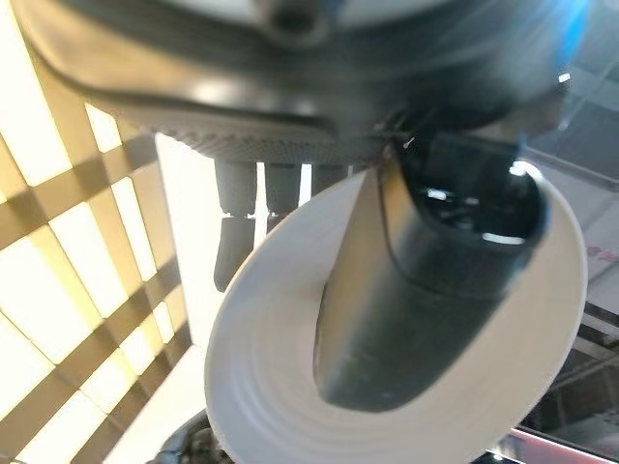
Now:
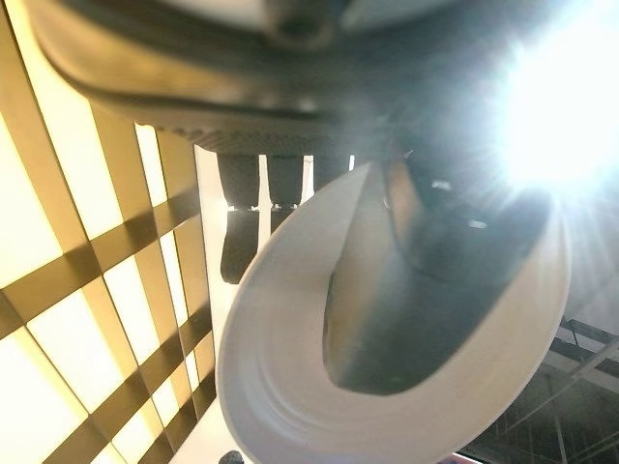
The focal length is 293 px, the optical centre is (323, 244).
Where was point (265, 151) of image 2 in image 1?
on the gripper
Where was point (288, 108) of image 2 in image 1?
on the gripper
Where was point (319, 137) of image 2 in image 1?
on the gripper
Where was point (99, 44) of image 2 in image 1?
on the gripper
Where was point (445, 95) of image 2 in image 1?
moved
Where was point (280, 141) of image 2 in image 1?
on the gripper
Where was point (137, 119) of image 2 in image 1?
on the gripper
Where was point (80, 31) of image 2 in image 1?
on the gripper
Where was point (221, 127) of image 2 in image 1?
on the gripper
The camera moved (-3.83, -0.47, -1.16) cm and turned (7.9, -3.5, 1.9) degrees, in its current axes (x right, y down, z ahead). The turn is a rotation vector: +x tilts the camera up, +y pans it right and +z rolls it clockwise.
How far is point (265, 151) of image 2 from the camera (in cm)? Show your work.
Same point in image 1: it moves with the camera, so can't triangulate
Estimated depth ≈ 8.3 cm
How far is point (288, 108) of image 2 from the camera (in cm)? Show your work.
Same point in image 1: it moves with the camera, so can't triangulate
Estimated depth ≈ 6.1 cm
